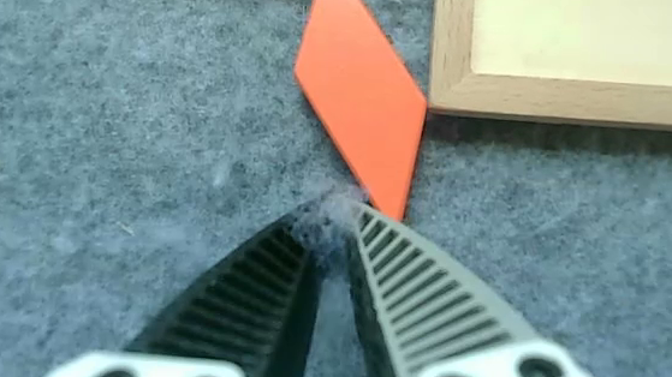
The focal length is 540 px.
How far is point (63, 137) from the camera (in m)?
0.144
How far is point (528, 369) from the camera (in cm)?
7.4
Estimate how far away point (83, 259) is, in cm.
13.9
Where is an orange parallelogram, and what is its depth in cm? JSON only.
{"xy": [363, 115], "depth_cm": 13.1}
